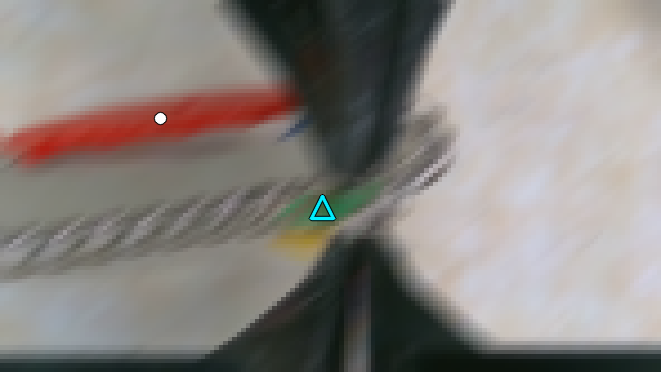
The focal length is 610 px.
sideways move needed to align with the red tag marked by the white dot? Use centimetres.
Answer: Left by 7.0 cm.
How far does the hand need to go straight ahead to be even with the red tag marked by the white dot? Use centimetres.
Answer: About 6.5 cm.
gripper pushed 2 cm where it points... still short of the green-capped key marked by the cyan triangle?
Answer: No.
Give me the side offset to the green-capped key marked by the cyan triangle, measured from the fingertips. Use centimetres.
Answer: Left by 0.9 cm.
